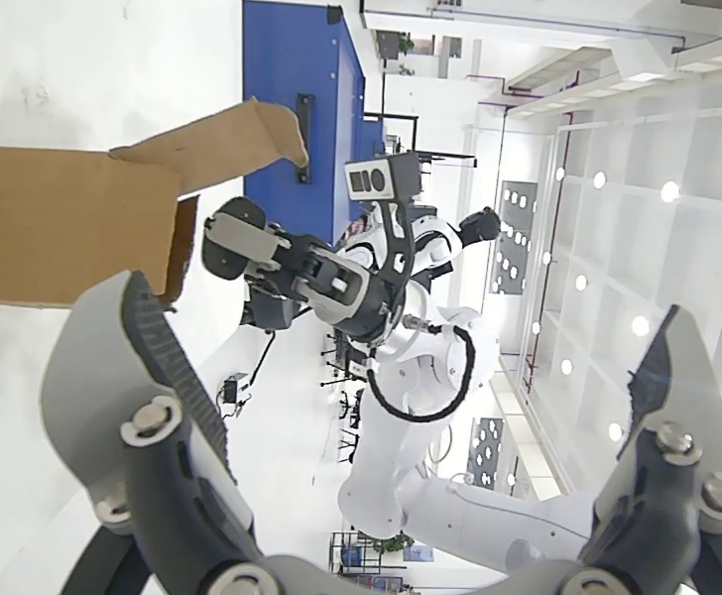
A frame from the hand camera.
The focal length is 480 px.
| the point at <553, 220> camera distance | 759.5 centimeters |
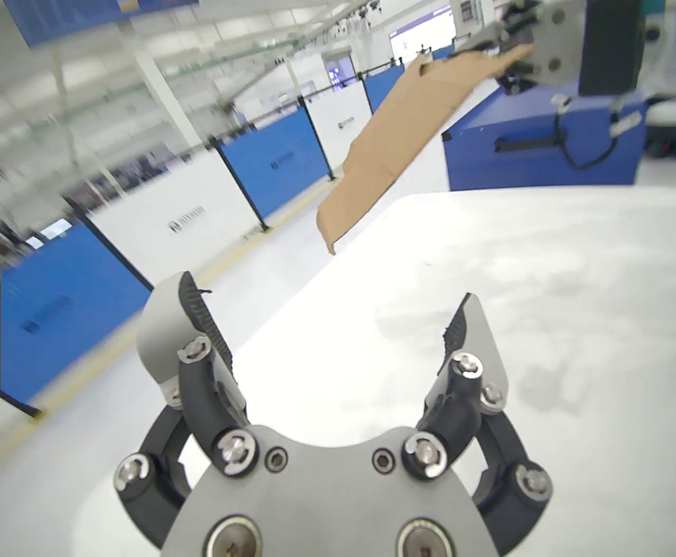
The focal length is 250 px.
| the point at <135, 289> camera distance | 237.8 centimeters |
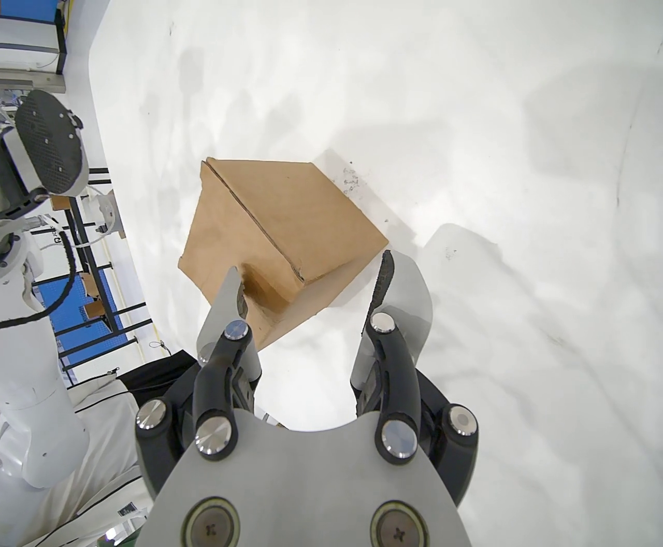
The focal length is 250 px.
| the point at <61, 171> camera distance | 13.8 centimeters |
